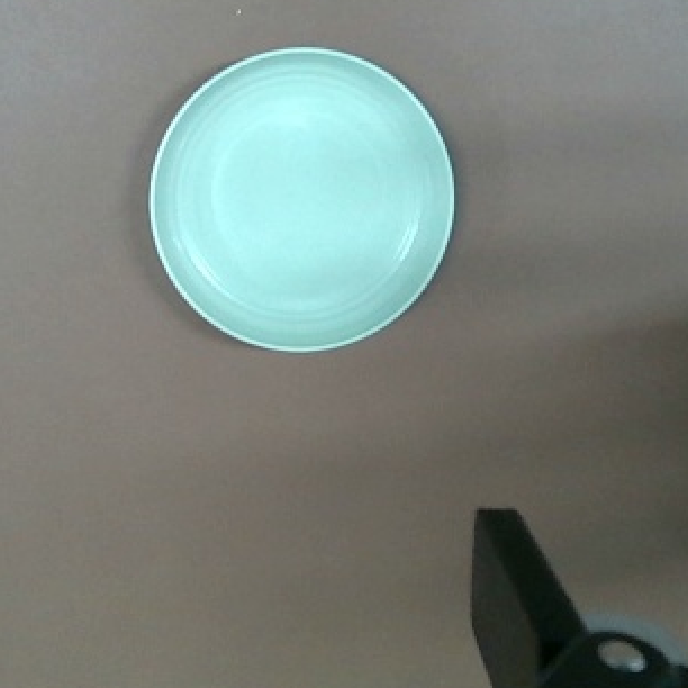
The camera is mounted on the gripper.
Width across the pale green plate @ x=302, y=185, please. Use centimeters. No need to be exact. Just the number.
19
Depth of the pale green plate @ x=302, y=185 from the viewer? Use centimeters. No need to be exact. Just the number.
54
